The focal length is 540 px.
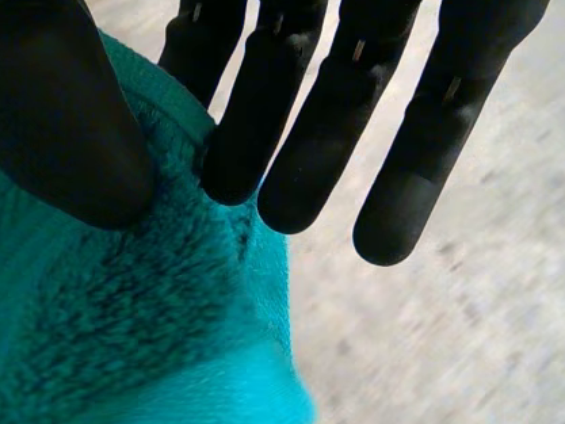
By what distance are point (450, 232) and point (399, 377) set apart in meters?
0.196

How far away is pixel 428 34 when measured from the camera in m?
0.792

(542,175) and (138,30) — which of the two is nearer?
(138,30)

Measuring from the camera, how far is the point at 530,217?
73.8 cm

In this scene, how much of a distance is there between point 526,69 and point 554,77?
2.03 inches

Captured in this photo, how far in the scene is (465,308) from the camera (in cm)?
64.8

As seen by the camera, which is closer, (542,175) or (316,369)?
(316,369)

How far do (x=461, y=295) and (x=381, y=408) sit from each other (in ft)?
0.575

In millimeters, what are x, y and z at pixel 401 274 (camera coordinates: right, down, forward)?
(135, 72, 628)

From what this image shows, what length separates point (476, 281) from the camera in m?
0.667

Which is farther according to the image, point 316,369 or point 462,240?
point 462,240

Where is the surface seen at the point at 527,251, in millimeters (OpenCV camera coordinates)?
(310, 51, 715)

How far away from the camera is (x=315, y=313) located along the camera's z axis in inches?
22.33

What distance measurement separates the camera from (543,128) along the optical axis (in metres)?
0.806

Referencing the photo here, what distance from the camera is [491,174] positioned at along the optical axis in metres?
0.736

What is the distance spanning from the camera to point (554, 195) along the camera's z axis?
0.768m

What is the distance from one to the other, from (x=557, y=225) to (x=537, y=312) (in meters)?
0.132

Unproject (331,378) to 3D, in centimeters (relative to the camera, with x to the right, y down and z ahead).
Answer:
(5.0, 17.2, 55.0)

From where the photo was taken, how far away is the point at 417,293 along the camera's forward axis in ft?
2.060

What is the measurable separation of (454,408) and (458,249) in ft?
0.614

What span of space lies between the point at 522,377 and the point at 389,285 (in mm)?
198
